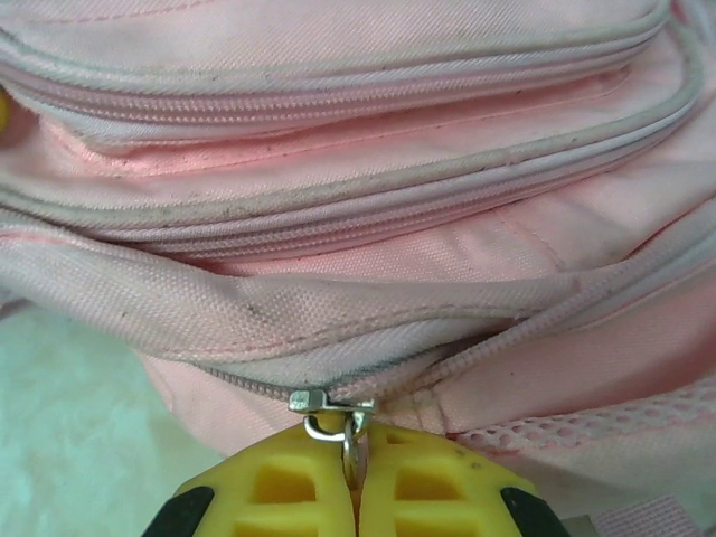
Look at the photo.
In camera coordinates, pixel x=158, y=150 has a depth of 9.6 cm.
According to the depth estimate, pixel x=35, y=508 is 18.1 cm from the camera.
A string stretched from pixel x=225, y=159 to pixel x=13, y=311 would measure 23.8 cm.
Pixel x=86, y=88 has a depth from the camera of 9.1 cm.
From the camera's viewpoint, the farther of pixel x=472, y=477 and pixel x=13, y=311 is pixel x=13, y=311.
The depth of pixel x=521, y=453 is 8.0 cm.
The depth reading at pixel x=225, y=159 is 9.8 cm.
